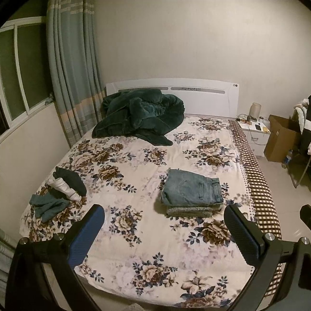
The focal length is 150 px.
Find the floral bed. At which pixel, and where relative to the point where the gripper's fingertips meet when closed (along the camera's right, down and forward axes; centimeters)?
[138, 251], offset (-9.7, 42.7, 48.0)

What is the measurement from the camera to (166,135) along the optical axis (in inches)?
56.36

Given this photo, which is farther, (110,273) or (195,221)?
(195,221)

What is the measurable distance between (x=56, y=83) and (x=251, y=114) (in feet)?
8.077

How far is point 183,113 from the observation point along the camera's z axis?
1.750 metres

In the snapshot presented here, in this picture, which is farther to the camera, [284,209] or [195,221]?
[284,209]

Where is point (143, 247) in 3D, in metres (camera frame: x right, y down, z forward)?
(-0.063, 0.453, 0.623)

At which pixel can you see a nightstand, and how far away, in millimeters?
(255,132), 1543 millimeters

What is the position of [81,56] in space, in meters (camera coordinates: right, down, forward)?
(-0.957, -1.260, 1.378)

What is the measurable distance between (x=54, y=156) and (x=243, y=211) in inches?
72.92

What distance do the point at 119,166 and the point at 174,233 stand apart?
65.0 cm

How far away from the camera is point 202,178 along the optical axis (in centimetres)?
80.2

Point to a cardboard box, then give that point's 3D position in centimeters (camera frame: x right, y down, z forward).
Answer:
[279, 139], at (166.2, -24.9, 144.6)

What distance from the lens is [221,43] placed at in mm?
1279

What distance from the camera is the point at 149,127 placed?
4.465 ft

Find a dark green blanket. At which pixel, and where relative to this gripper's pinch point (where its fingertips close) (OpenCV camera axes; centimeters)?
(138, 114), offset (-17.4, -42.9, 123.7)

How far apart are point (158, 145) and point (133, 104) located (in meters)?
0.510

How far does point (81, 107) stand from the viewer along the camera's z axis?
1660mm

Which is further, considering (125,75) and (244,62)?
(125,75)

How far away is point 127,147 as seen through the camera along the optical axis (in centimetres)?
129.7

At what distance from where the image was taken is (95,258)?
568mm

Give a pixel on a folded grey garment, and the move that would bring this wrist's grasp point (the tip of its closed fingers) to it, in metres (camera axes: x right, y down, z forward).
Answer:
[191, 210], offset (0.175, 0.242, 0.569)
